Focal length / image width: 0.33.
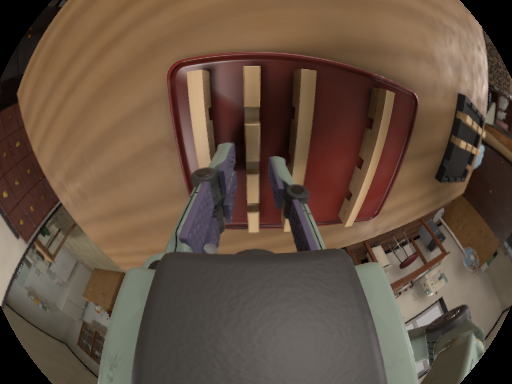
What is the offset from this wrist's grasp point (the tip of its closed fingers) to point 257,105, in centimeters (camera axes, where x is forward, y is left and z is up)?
(-1.8, -0.4, 5.2)

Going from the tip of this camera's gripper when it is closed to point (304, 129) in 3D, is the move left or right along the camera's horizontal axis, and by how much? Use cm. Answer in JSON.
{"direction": "right", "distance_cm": 4.2}

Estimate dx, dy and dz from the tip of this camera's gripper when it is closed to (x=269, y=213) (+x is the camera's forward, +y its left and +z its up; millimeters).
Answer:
(78, -20, -39)

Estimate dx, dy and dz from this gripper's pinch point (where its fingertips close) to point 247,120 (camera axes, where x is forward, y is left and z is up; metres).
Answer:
(0.000, 0.004, 0.048)

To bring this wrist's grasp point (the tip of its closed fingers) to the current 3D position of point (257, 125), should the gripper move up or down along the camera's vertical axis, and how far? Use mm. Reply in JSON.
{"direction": "up", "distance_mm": 39}

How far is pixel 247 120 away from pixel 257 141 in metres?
0.02

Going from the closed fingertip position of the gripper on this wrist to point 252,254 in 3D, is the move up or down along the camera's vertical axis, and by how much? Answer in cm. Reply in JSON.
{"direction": "down", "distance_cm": 2.1}

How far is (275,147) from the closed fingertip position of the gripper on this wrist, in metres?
0.05

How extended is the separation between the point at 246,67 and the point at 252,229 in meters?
0.16

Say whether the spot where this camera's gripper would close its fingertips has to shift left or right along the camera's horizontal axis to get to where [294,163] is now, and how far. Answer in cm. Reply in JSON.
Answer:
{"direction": "right", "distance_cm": 3.7}

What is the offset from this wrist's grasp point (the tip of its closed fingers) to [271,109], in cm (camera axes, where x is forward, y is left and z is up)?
(0.5, -1.7, 6.1)

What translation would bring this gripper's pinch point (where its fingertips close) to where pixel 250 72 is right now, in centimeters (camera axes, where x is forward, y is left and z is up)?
(-3.3, 0.1, 7.3)

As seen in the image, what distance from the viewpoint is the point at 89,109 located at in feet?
0.38

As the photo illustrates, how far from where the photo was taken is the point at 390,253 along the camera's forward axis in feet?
6.02

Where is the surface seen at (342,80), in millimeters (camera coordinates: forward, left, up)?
(118, -80, 104)

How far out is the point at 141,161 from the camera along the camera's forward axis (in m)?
0.16

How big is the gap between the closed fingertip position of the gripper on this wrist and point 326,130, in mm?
89

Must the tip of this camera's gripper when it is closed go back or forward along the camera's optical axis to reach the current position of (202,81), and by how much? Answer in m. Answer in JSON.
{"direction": "back", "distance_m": 0.032}

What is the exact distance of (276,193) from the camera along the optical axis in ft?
0.36
